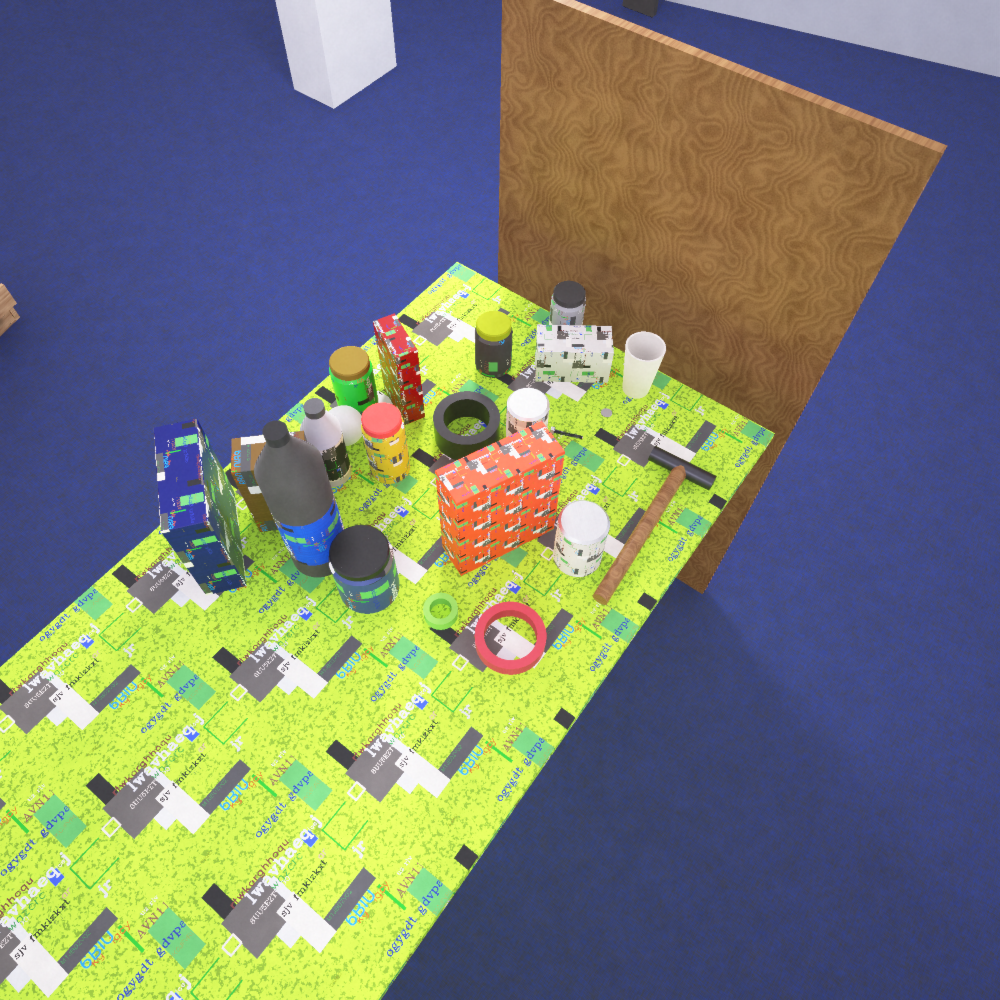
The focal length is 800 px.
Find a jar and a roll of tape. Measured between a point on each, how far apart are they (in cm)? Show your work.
Jar: at (364, 569), depth ≈ 107.4 cm
Roll of tape: at (461, 409), depth ≈ 134.3 cm
Offset in the image plane ≈ 27.3 cm
Depth offset = 134.3 - 107.4 = 26.9 cm
Straight-line distance = √(offset in the image plane² + depth offset²) = √(27.3² + 26.9²) = 38.3 cm
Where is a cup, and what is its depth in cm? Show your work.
Location: (639, 369)
Edge pixels: (641, 397), (646, 332)
Span in the image = √((646 - 641)² + (397 - 332)²) = 65 px
True span ≈ 11.1 cm
Distance = focal length · true span / span in the image = 800 · 11.1 / 65 = 136.6 cm
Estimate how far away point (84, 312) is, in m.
2.695
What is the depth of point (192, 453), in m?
1.080
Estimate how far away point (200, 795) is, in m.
1.033
